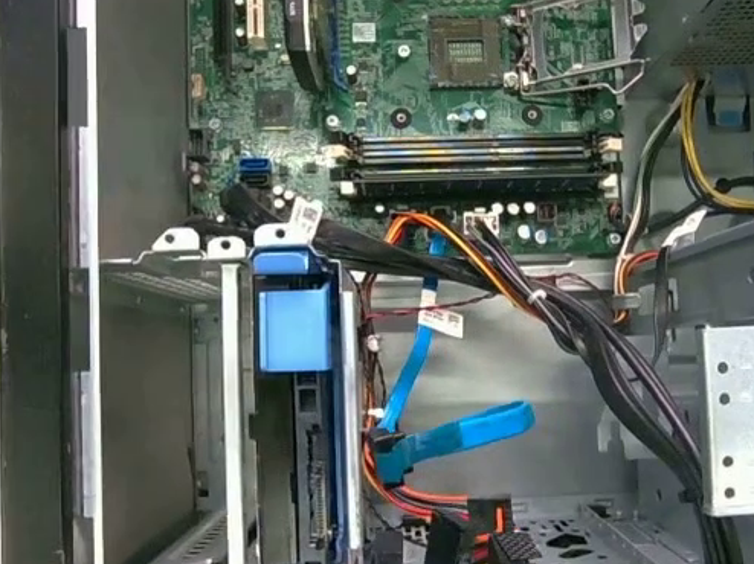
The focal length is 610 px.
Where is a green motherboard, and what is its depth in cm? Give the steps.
Position in the image: (415, 44)
Opposite edges: (191, 104), (617, 104)
Size in the image = 617 − 191 = 426 px
True size ≈ 24.3 cm
Distance = focal length × true size ÷ size in the image = 610 × 24.3 ÷ 426 = 34.8 cm
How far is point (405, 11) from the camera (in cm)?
34.7
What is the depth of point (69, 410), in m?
0.181
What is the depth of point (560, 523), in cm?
33.4
